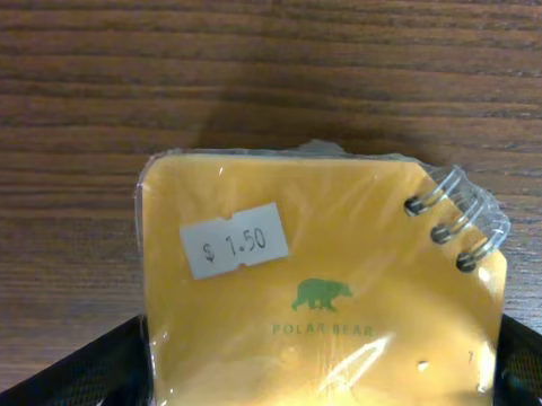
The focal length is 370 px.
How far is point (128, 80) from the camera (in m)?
0.096
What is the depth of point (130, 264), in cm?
10.3
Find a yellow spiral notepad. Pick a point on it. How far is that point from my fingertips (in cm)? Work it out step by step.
Where the fingertips would meet: at (321, 333), depth ≈ 9.5 cm
Yellow spiral notepad: at (325, 266), depth ≈ 7.6 cm
Ahead = object depth - fingertip depth = 7.6 - 9.5 = -1.9 cm
Right of the fingertips ≈ 0.1 cm
Down from the fingertips ≈ -2.1 cm
Distance = sqrt(ahead^2 + right^2 + down^2) = sqrt((-1.9)^2 + 0.1^2 + (-2.1)^2) = 2.8 cm
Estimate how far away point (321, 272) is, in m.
0.076
